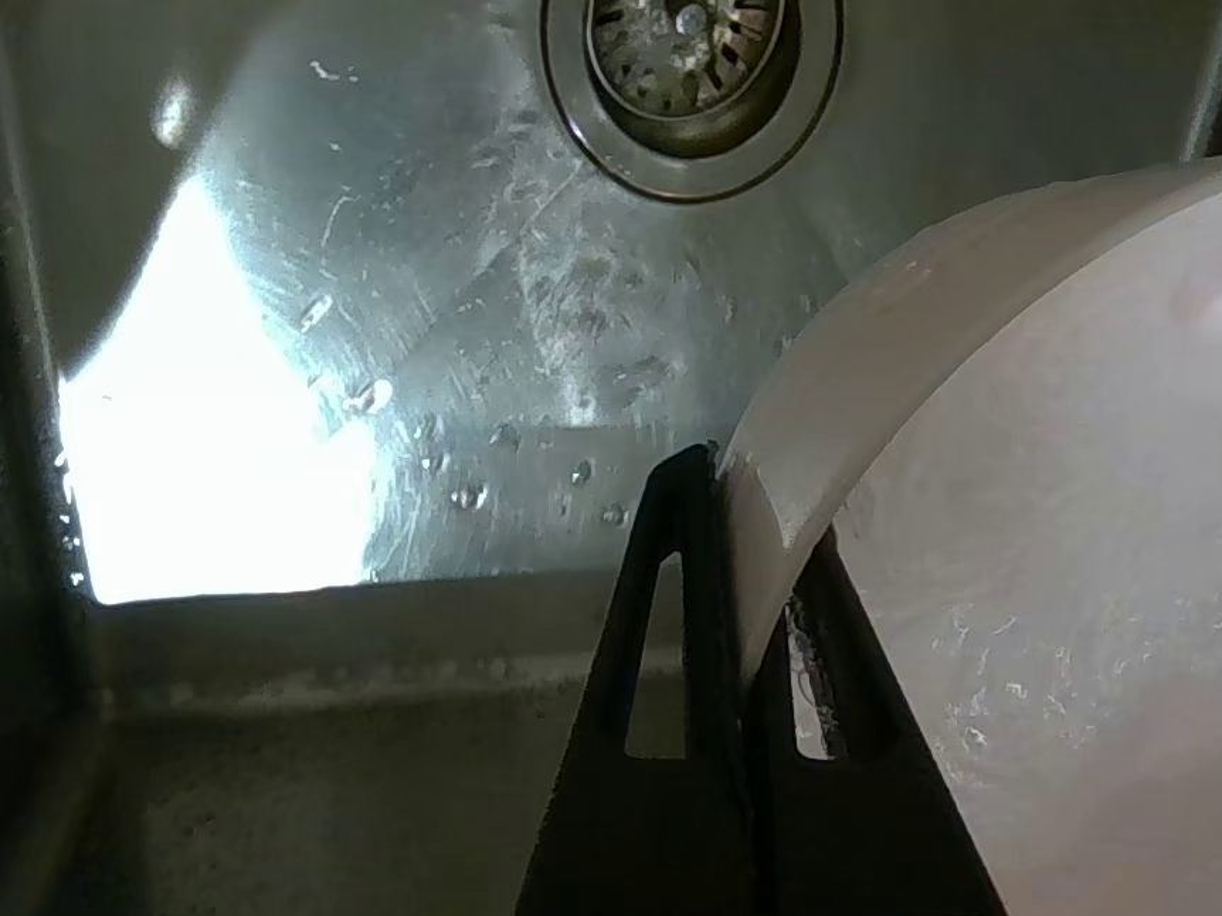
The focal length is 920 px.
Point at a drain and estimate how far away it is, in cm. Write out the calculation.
Position in the image: (689, 80)
Endpoints: (556, 100), (824, 100)
Apparent size = 824 - 556 = 268 px
Physical size ~ 10.8 cm
Distance = focal length * physical size / apparent size = 920 * 10.8 / 268 = 37.1 cm
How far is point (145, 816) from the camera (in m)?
0.333
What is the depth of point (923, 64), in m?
0.369
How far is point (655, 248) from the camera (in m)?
0.374
